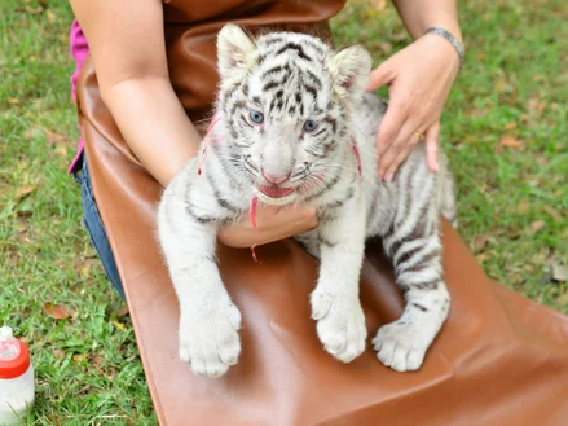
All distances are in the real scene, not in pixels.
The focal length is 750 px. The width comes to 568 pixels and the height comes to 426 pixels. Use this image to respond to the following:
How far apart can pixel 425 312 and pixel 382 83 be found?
0.79 m

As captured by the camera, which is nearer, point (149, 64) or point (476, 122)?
point (149, 64)

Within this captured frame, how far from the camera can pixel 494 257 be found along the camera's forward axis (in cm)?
357

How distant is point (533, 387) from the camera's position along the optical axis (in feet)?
8.00

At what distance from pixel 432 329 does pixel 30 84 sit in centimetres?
266

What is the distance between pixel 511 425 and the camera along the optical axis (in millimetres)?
2335

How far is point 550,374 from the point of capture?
2.47m

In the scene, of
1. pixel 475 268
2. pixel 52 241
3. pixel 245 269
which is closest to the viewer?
pixel 245 269

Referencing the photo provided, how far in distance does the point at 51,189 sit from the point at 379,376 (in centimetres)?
185

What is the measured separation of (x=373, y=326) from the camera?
8.18 feet

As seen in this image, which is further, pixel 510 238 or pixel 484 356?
pixel 510 238

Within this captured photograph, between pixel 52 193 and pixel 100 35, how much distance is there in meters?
1.28

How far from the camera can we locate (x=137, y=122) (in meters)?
2.28

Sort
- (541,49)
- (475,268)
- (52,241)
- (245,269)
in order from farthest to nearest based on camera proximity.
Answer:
(541,49), (52,241), (475,268), (245,269)

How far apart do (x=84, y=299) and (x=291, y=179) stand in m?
1.41

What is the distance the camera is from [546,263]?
3594 mm

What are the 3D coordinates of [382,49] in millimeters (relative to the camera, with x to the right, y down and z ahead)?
(644, -1069, 4908)

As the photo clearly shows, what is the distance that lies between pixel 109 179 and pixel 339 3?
1.00 meters

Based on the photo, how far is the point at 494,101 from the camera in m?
4.58

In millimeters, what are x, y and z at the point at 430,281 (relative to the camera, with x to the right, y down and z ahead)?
(502, 235, 2572)

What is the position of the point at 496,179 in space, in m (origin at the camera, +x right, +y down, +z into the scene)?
(1.14, -0.18, 4.02)

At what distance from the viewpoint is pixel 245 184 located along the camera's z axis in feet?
6.91

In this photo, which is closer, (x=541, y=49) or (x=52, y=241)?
(x=52, y=241)
